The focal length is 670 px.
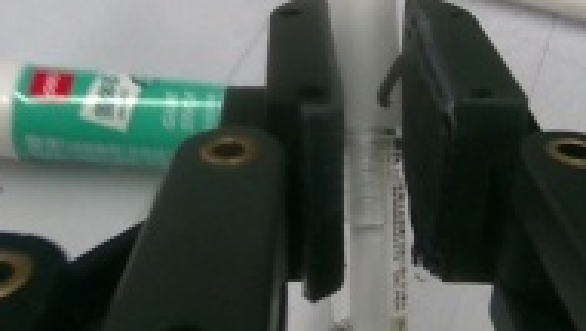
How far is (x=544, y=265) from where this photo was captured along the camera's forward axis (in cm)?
7.4

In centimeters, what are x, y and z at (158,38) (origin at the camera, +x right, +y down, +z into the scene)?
(-4.3, -4.1, 21.3)

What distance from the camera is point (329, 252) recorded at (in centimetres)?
8.8

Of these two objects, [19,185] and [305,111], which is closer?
[305,111]

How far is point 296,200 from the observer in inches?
3.34

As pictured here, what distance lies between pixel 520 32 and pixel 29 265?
214 millimetres

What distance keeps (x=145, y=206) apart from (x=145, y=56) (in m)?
0.049

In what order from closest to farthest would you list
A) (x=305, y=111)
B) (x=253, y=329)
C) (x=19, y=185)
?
(x=253, y=329), (x=305, y=111), (x=19, y=185)

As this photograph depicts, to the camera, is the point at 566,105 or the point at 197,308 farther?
the point at 566,105

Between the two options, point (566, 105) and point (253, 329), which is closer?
point (253, 329)

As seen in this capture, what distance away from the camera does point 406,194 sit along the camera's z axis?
0.104 metres

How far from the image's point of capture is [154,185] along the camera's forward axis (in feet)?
0.640

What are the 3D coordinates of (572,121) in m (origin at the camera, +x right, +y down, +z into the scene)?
(0.097, -0.016, 0.227)

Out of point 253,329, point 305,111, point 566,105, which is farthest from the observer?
point 566,105

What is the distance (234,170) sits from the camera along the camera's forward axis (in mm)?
76

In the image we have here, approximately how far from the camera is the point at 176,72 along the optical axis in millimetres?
209

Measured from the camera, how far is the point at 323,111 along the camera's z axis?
0.269 feet

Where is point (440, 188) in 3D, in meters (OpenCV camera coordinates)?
(0.019, 0.003, 0.084)

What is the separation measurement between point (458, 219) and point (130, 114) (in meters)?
0.112

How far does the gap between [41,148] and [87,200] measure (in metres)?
0.021

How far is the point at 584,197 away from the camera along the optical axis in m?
0.070
